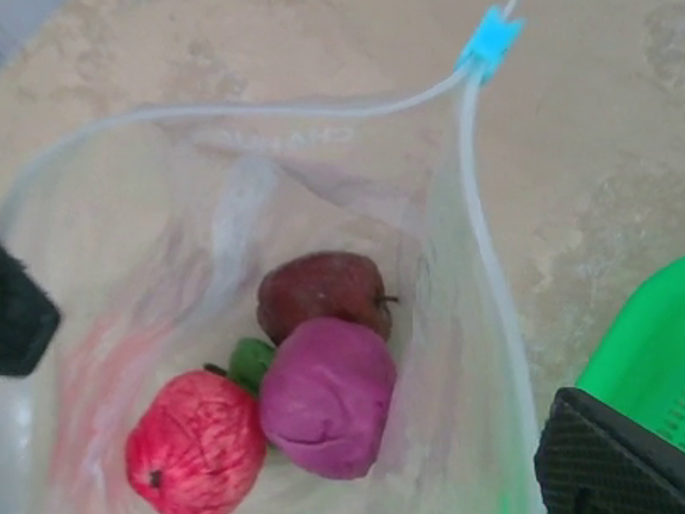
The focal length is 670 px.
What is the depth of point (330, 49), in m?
0.53
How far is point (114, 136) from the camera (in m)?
0.56
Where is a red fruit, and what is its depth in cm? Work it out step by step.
Position in the image: (198, 445)
Edges: (157, 509), (240, 388)
Span in pixels = sqrt((240 - 157)^2 + (509 - 388)^2) = 147 px
True span: about 7.2 cm
Distance = focal length * true span / span in pixels = 670 * 7.2 / 147 = 32.8 cm
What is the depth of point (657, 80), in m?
0.45
